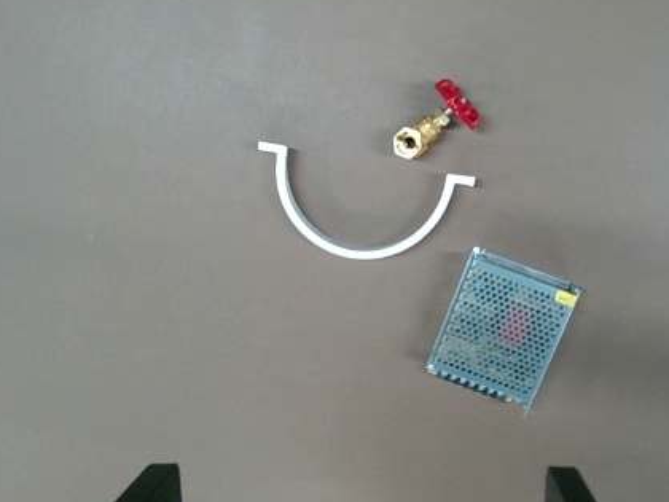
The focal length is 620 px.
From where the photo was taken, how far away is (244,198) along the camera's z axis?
0.601m

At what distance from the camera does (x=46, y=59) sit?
24.06 inches

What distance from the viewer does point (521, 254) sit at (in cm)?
56.7

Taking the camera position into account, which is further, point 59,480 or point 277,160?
point 59,480

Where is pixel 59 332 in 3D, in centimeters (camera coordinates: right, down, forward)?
(-27.6, 8.3, 65.3)

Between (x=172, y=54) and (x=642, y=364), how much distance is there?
53.1cm

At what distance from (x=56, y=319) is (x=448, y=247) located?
0.400 m

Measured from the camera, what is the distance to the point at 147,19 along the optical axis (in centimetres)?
59.0

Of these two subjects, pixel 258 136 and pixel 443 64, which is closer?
pixel 443 64

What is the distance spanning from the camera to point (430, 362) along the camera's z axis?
58.7 centimetres

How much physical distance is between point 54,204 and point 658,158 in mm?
575

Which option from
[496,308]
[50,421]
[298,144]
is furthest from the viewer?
[50,421]

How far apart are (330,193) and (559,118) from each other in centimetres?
22.1

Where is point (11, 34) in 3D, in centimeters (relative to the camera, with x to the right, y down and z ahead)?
(-29.8, -20.2, 61.3)

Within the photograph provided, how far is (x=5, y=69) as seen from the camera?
61.9cm

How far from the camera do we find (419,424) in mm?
608

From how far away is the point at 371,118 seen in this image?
57.0 centimetres

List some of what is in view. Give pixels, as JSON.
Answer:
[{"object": "mesh box", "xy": [504, 330]}]
